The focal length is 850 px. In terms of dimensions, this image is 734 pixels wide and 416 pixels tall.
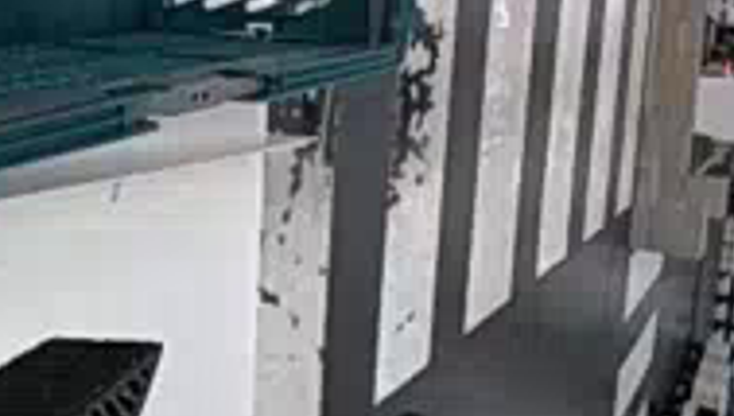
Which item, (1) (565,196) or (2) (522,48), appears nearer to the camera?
(2) (522,48)

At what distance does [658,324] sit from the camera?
8671 millimetres

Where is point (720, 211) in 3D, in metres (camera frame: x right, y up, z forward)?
(3.430, -0.043, 7.878)

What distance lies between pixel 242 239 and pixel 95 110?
0.352 meters

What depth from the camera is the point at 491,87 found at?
123.95 inches

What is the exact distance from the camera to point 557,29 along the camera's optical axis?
385.0 centimetres

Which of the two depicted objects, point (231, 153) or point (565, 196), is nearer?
point (231, 153)

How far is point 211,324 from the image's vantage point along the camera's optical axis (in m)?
0.585

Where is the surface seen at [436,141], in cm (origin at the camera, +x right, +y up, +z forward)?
(23.8, 22.2, 278.0)

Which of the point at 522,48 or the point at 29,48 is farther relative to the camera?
the point at 522,48

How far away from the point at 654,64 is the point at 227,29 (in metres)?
6.358

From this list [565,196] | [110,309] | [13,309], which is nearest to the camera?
[13,309]

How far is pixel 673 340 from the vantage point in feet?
33.359

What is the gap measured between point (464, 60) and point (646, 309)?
18.158 ft

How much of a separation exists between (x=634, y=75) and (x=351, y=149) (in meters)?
3.993

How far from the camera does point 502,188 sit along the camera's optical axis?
3449 mm

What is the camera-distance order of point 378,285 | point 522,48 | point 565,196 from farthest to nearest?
point 565,196
point 522,48
point 378,285

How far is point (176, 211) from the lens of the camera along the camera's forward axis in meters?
0.535

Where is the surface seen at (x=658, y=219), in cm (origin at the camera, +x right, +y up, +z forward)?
(228.7, -9.2, 642.9)

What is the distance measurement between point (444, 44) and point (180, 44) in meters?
2.379

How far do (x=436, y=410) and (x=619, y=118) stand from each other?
2983 mm

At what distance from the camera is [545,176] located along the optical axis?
13.196ft

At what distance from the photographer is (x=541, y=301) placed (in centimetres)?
431.0
